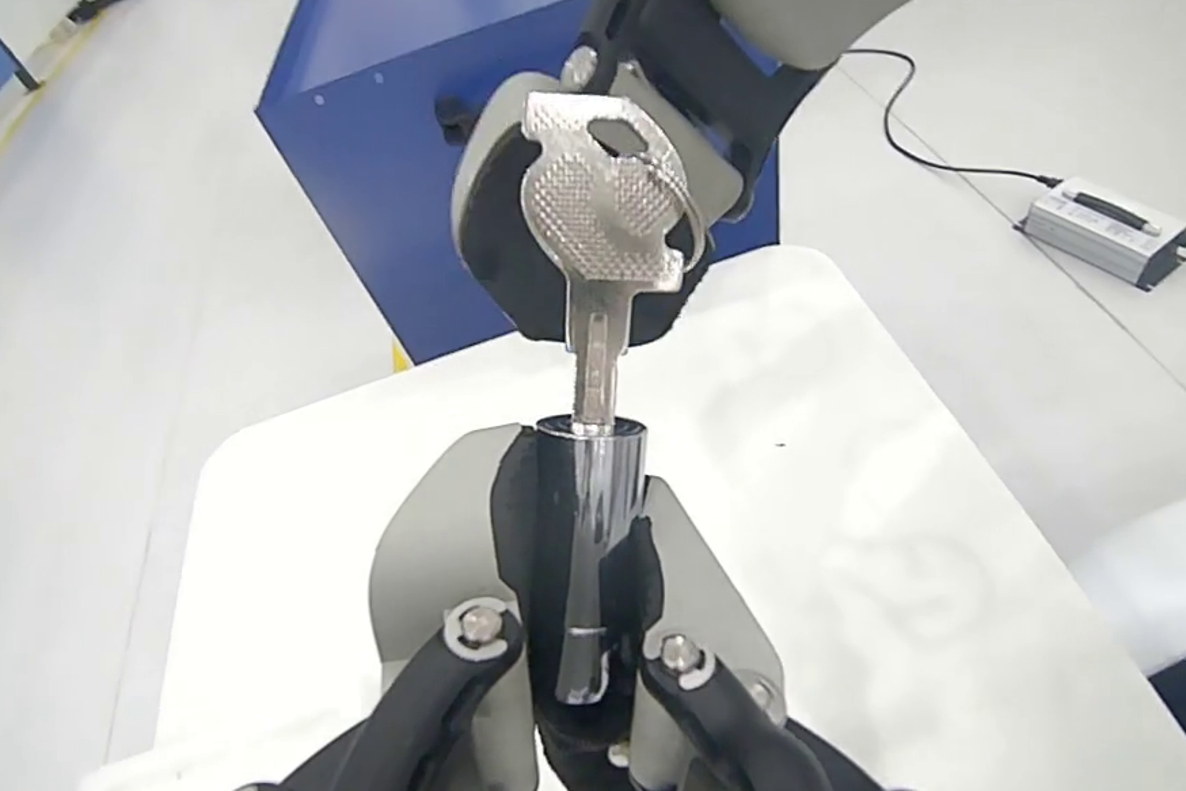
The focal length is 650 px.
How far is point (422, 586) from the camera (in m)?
0.101
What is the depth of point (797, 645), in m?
0.382
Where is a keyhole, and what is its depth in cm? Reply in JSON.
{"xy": [596, 425], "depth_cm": 11.4}
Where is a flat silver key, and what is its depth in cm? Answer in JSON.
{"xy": [603, 196], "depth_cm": 10.1}
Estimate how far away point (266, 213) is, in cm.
215.2
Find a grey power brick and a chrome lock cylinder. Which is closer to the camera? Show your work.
Grey power brick: at (1106, 231), depth ≈ 119.5 cm
Chrome lock cylinder: at (596, 561), depth ≈ 11.6 cm
Comparison: 11.6 < 119.5
Closer to the camera: chrome lock cylinder
